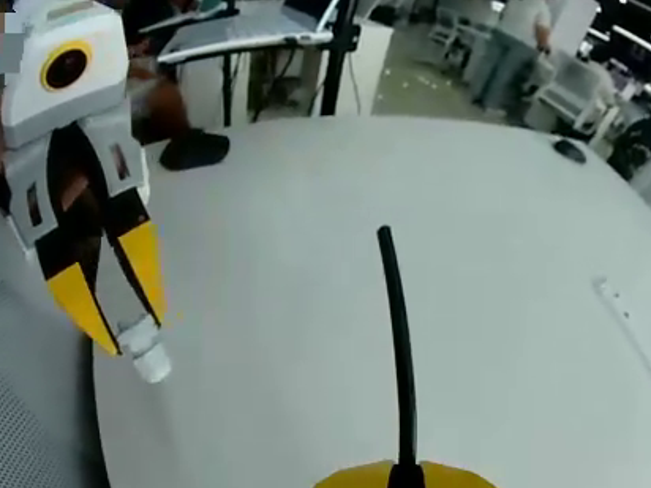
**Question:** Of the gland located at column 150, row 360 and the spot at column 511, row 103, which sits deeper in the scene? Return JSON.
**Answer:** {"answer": "spot at column 511, row 103"}

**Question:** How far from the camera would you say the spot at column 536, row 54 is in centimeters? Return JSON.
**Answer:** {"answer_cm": 237.2}

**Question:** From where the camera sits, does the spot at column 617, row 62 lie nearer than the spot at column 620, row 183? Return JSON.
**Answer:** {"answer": false}

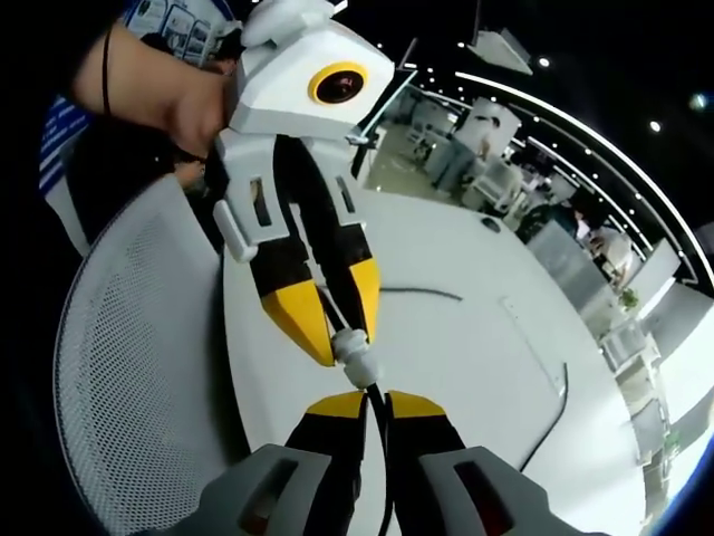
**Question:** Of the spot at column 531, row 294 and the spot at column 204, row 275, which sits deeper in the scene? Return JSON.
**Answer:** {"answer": "spot at column 531, row 294"}

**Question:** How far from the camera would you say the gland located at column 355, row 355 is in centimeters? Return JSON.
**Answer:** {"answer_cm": 11.3}

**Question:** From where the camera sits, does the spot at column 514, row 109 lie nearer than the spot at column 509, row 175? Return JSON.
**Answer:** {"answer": false}

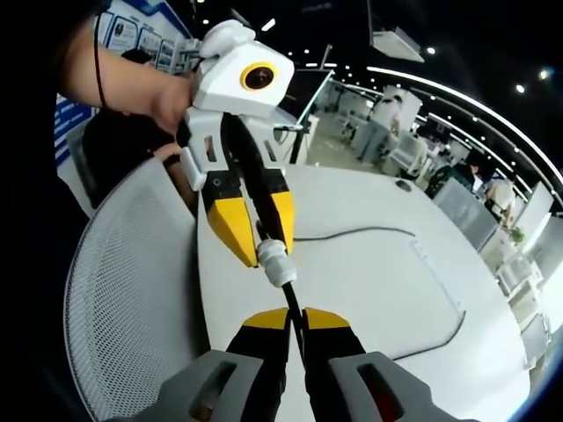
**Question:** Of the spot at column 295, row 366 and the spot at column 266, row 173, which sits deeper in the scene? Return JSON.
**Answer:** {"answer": "spot at column 295, row 366"}

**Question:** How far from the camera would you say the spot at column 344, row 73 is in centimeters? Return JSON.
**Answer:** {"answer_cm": 421.3}

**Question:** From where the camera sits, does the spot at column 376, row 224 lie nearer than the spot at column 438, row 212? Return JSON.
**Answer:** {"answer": true}

